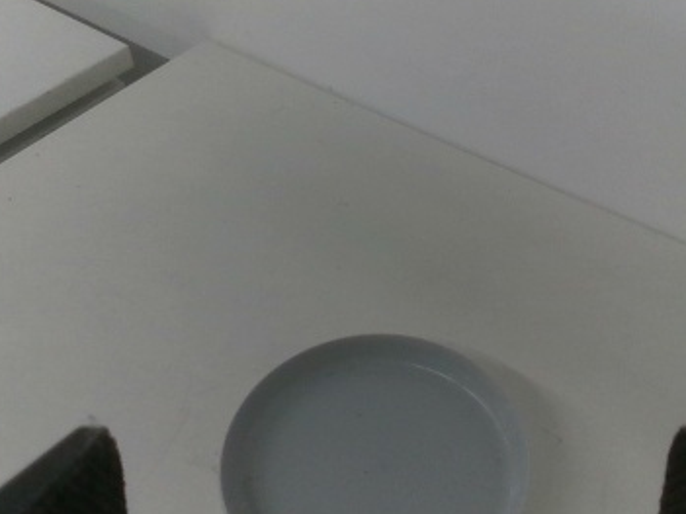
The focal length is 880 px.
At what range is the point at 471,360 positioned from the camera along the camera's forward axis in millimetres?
604

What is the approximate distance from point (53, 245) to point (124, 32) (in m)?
0.403

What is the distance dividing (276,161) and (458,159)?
0.157m

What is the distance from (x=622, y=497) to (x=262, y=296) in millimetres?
282

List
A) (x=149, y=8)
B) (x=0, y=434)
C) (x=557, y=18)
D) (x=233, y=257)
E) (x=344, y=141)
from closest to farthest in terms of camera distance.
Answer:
(x=0, y=434) < (x=557, y=18) < (x=233, y=257) < (x=344, y=141) < (x=149, y=8)

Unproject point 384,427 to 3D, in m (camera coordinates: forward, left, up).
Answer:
(0.564, -0.026, -0.109)

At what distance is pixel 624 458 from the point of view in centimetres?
54.3

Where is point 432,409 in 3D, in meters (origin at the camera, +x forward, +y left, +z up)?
(0.572, -0.058, -0.099)

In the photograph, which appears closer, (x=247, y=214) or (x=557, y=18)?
(x=557, y=18)

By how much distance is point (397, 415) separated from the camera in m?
0.570

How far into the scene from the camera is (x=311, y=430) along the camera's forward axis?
1.850ft

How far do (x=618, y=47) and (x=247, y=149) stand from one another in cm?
32.5

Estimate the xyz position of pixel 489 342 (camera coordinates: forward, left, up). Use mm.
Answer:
(613, -102, -60)

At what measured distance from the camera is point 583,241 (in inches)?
26.75

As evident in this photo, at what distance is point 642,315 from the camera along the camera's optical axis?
0.624 m

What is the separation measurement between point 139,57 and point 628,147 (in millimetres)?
561

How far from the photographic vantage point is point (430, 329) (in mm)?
624

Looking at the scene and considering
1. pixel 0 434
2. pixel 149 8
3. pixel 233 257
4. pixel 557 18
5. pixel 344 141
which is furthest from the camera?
pixel 149 8

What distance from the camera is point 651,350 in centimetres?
60.2

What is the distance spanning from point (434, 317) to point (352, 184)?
0.162 metres

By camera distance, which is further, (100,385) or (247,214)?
(247,214)

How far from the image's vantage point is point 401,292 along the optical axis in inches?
25.60

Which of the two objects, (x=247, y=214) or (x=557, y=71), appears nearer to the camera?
(x=557, y=71)
